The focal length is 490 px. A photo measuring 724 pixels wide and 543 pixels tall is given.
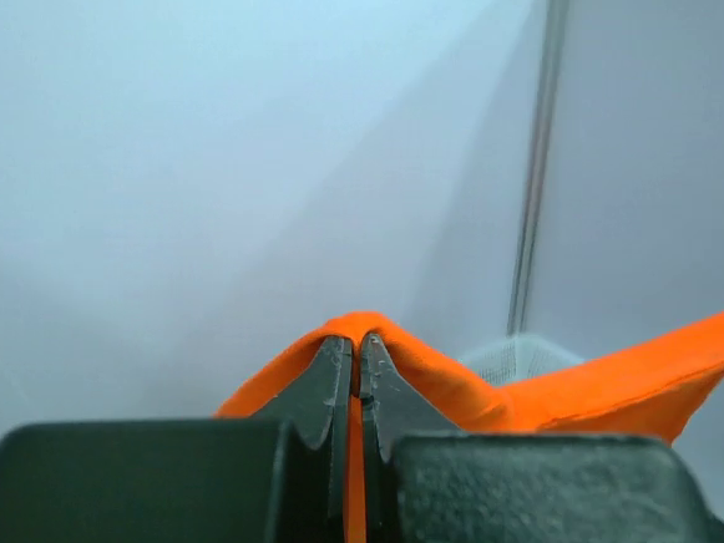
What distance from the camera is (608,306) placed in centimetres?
98.3

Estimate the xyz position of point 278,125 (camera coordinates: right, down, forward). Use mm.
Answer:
(-122, -214, 716)

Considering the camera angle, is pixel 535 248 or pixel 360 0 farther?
pixel 535 248

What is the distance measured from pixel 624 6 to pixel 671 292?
50.6cm

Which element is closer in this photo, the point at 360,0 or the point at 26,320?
the point at 26,320

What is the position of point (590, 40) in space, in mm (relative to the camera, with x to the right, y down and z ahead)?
(422, -428, 899)

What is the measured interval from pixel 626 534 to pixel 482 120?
98.4 centimetres

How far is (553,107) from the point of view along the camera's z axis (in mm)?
993

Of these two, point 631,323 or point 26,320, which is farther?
point 631,323

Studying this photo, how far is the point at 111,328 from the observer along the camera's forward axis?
2.226 feet

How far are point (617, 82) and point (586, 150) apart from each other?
5.11 inches

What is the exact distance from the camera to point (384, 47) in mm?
769

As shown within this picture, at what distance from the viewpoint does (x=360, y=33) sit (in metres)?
0.74

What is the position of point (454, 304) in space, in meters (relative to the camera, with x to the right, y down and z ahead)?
(0.204, 0.074, 1.075)

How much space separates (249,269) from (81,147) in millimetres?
284

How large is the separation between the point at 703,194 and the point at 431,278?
0.49m

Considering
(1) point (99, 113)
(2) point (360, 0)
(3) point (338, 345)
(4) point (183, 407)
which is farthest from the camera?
(4) point (183, 407)

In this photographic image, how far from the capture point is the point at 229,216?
0.72 m

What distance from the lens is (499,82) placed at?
0.93 metres

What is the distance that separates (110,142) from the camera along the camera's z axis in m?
0.60

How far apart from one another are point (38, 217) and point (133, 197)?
111 millimetres

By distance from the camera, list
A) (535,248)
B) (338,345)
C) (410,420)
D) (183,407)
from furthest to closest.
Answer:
(535,248), (183,407), (338,345), (410,420)

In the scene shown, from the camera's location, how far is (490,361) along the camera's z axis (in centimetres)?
114.8
